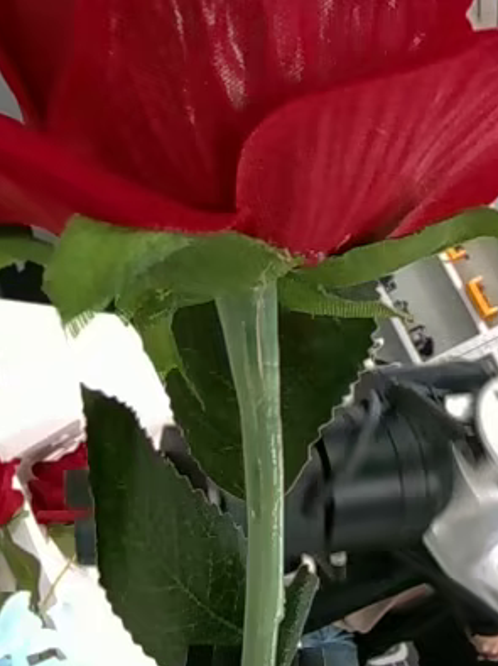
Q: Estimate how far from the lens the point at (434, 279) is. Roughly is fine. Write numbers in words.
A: Two hundred twenty-five inches
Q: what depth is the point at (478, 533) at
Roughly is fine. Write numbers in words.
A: Fifteen inches
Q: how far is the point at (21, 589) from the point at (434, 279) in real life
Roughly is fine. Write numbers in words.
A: Two hundred seventeen inches
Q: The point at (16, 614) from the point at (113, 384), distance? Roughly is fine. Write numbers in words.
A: Twenty inches
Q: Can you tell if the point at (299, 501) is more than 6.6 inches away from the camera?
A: Yes
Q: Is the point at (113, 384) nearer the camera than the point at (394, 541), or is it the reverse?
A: The point at (394, 541)
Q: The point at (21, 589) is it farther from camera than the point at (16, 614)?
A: Yes
